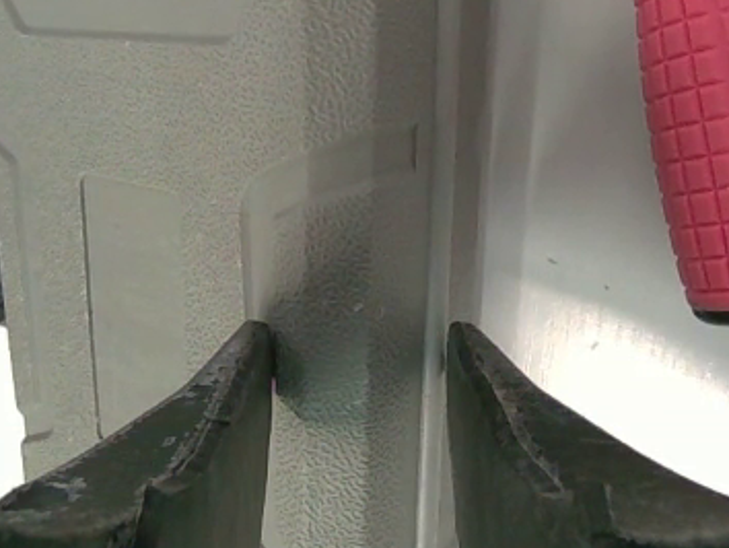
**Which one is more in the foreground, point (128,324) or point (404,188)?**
Point (404,188).

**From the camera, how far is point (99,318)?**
18.6 centimeters.

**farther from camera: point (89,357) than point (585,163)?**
Yes.

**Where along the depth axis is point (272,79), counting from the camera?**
13.6 centimeters.

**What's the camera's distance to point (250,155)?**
14.3 centimeters.

